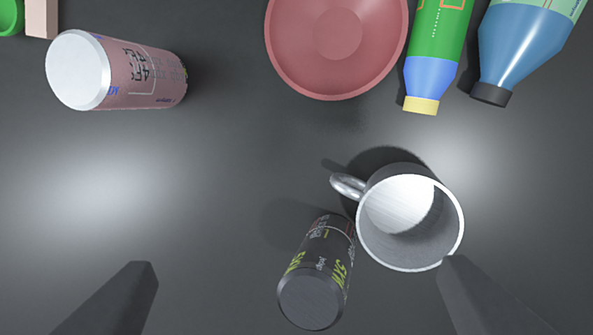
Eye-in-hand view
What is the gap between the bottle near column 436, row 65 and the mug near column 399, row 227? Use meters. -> 0.050
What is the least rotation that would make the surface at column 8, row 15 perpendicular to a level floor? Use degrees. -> 90
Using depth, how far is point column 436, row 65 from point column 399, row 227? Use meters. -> 0.168
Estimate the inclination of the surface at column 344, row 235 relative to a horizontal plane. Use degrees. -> 90
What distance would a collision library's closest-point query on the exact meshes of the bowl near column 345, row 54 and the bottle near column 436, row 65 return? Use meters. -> 0.007
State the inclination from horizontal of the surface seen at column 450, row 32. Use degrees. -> 19
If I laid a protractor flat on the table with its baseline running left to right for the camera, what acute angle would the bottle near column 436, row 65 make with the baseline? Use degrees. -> 81
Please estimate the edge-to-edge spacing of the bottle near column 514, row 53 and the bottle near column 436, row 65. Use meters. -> 0.008
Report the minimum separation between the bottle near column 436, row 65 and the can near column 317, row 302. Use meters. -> 0.129
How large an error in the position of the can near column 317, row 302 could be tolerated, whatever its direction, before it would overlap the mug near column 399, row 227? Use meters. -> 0.016
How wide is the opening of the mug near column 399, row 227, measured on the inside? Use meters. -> 0.082
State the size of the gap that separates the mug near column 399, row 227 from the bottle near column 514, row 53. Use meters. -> 0.074
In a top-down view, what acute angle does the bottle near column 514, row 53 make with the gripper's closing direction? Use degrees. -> 69
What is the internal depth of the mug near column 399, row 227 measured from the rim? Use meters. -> 0.069
